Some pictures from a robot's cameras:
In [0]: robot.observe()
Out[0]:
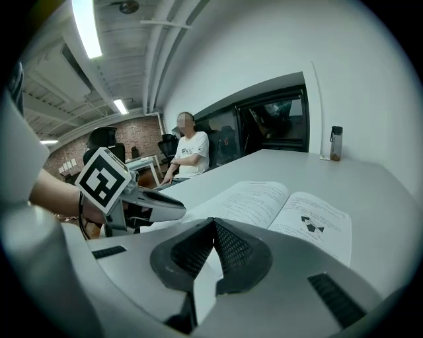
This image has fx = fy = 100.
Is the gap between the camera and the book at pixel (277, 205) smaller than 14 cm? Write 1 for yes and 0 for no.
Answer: 0
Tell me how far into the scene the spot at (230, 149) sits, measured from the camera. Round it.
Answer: about 167 cm
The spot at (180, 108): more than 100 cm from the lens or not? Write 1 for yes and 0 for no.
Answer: 1
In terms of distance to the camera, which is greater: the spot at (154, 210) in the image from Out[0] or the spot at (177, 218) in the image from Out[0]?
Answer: the spot at (177, 218) in the image from Out[0]
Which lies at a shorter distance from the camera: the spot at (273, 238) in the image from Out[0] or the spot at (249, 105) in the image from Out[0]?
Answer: the spot at (273, 238) in the image from Out[0]
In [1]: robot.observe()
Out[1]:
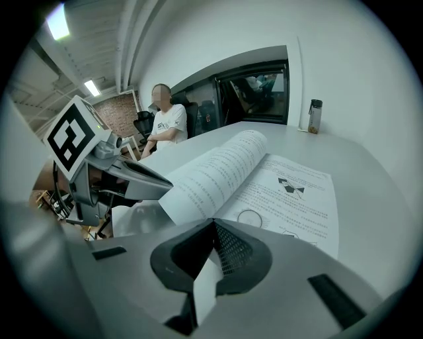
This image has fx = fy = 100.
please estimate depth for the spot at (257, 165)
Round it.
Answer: about 22 cm
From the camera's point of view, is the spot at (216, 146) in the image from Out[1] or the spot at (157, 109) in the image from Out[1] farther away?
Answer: the spot at (157, 109) in the image from Out[1]
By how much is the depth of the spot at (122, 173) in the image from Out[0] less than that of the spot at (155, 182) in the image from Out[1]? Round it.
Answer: 3 cm
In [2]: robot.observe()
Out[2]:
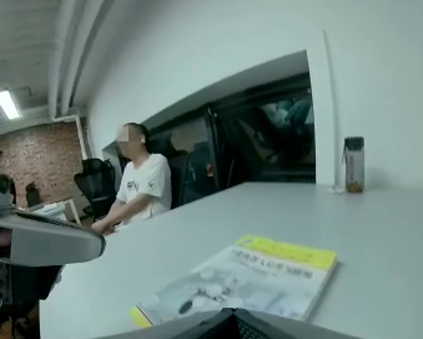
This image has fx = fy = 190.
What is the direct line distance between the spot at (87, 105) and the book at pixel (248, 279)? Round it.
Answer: about 434 cm
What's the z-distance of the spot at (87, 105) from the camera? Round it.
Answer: about 349 cm
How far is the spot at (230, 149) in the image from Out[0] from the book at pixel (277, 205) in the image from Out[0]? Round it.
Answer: about 152 cm
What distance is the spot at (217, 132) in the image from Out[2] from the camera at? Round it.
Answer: about 160 cm
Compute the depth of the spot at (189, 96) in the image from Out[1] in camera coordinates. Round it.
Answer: about 153 cm
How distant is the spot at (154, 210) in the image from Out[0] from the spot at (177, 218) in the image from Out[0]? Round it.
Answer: about 5 cm
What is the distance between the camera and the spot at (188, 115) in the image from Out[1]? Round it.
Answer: about 98 cm
